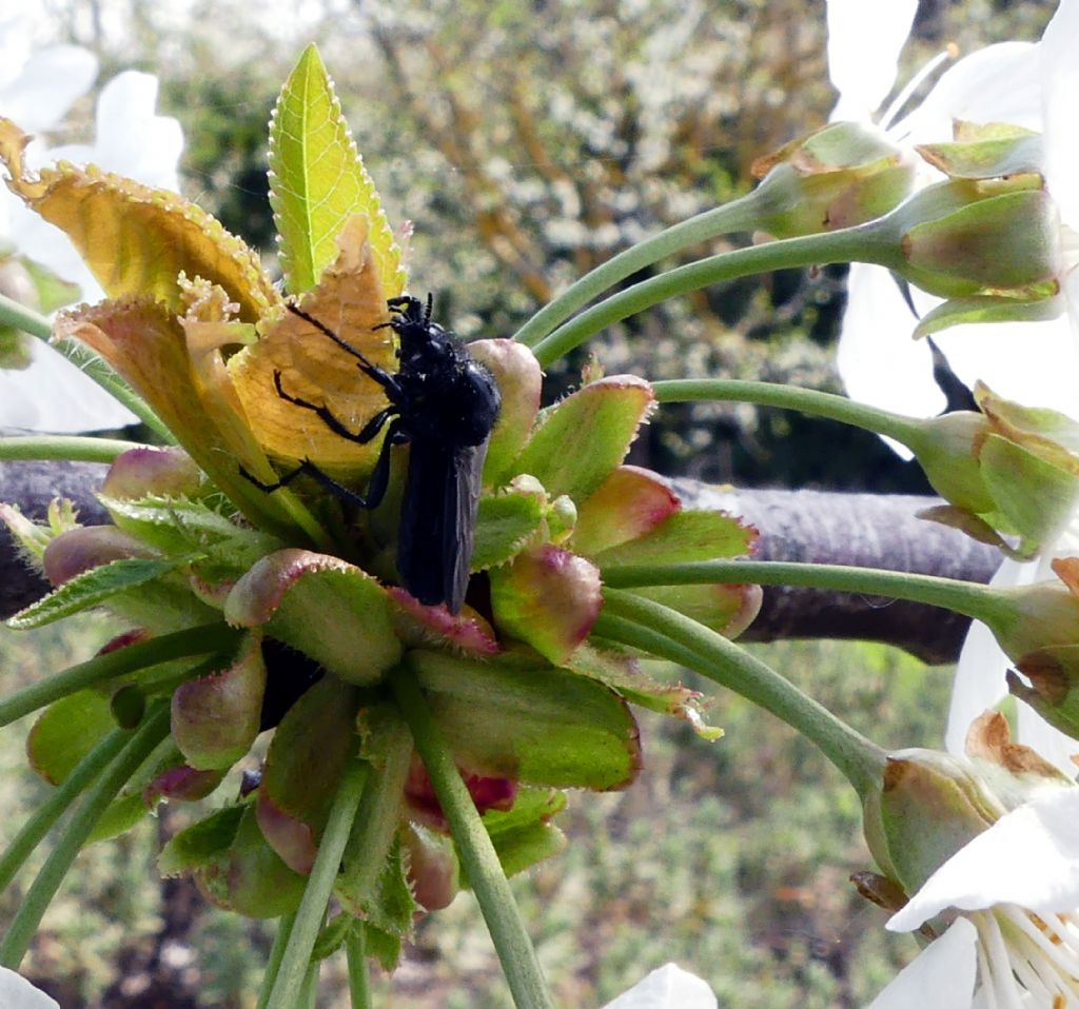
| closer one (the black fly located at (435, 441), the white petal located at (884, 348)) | The black fly. |
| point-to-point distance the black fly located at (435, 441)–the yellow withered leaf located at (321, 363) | 0.005 meters. |
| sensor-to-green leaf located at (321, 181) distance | 0.070 meters. |
